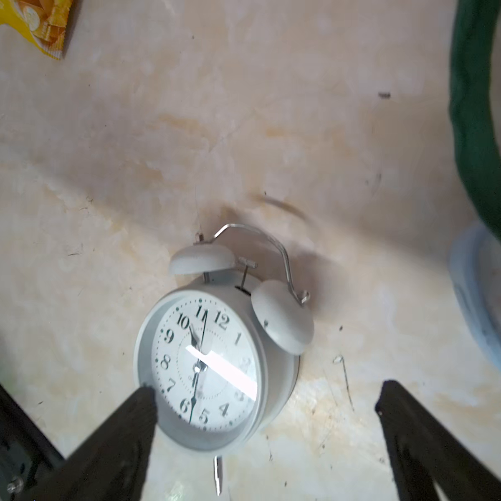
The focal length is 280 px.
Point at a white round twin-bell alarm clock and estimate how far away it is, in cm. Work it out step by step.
Position in the image: (226, 335)
Edge pixels: (153, 307), (297, 372)
Apparent size = √((297 − 153)² + (372 − 307)²) = 158 px
True size ≈ 11.4 cm
Depth = focal length × true size ÷ apparent size = 280 × 11.4 ÷ 158 = 20.2 cm
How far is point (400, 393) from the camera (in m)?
0.085
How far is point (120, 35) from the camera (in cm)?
29.6
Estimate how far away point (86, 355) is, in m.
0.292
